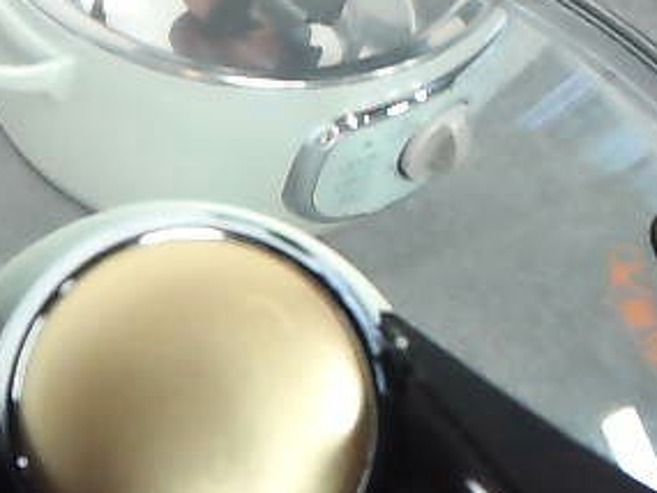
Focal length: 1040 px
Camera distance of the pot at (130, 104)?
39 centimetres

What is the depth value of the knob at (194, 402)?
11 centimetres

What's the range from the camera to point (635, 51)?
20 centimetres

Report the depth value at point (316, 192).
42 centimetres

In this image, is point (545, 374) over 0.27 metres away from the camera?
yes

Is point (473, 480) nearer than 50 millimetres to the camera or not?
no

